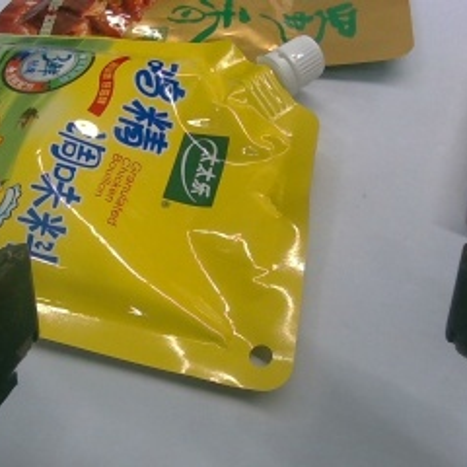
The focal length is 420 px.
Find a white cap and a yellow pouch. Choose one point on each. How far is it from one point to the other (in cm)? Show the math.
White cap: pixel (294, 61), depth ≈ 17.8 cm
Yellow pouch: pixel (107, 150), depth ≈ 16.2 cm
Difference in the image plane ≈ 8.5 cm
Depth difference = 17.8 - 16.2 = 1.6 cm
Straight-line distance = √(difference in the image plane² + depth difference²) = √(8.5² + 1.6²) = 8.6 cm
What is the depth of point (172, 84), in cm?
17.7
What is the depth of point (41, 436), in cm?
12.7
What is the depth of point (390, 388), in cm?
12.6
